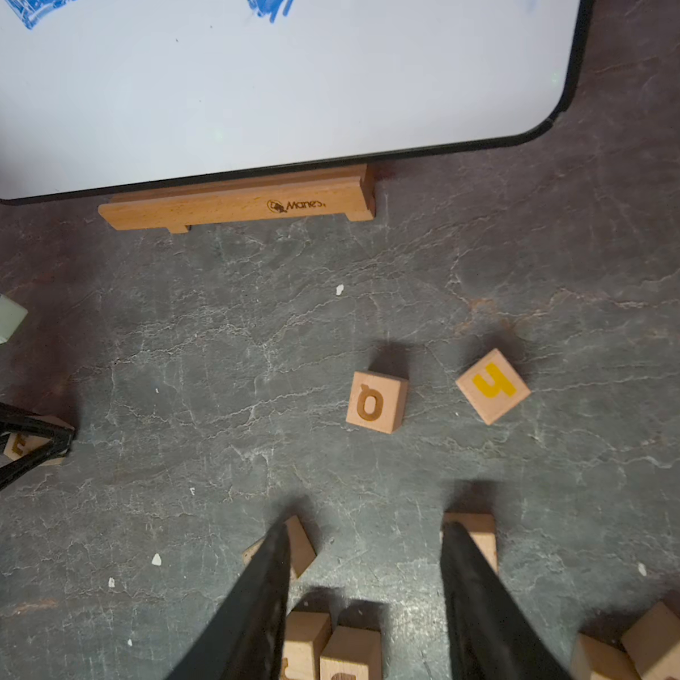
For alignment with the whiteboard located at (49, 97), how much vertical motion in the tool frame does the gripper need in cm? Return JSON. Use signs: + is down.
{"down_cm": -10.3}

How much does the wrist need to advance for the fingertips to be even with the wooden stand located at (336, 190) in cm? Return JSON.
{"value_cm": 16.4}

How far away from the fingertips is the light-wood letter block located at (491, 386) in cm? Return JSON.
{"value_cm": 13.8}

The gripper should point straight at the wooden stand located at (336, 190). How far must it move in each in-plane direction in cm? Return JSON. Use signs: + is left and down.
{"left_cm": 1.6, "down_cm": -5.9}

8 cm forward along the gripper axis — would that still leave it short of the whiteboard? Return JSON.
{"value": true}

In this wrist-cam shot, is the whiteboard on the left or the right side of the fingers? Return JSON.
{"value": "left"}

